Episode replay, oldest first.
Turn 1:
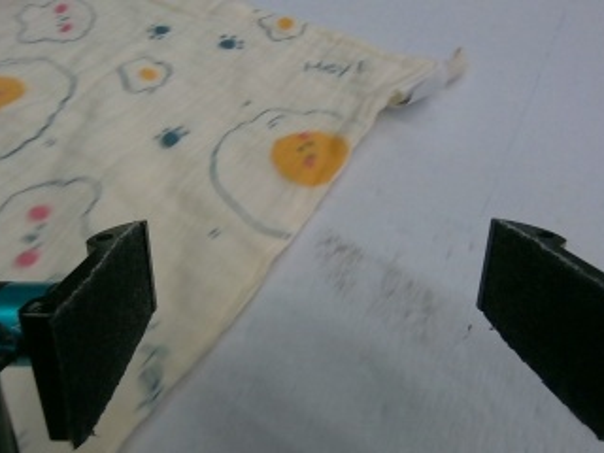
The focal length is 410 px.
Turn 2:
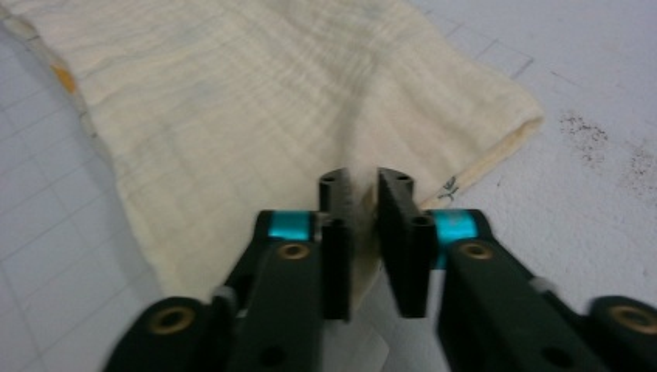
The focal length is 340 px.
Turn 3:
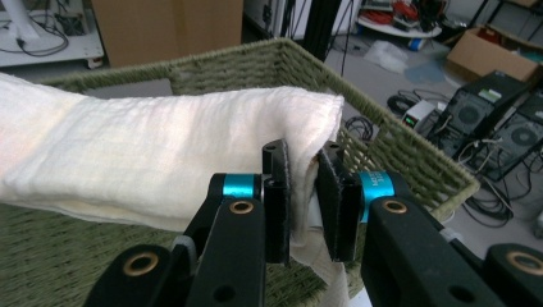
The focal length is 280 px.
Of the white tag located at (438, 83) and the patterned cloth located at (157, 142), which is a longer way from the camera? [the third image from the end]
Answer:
The white tag, it's more distant.
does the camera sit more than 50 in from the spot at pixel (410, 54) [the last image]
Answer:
yes
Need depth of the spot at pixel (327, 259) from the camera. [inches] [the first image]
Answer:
That's 6.0 in.
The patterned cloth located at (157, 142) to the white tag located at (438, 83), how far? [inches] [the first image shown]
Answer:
Just about 5.8 in.
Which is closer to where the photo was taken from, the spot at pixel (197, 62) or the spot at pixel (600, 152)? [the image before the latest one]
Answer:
The spot at pixel (600, 152) is the nearer one.
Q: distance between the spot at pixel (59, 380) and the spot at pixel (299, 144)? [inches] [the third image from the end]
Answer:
Roughly 5.8 in.
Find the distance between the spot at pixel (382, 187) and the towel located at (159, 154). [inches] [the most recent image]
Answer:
3.9 in
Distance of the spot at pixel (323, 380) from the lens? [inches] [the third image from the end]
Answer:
5.0 in.
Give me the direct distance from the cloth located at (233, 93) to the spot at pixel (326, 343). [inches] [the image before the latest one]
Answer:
I get 4.1 in.
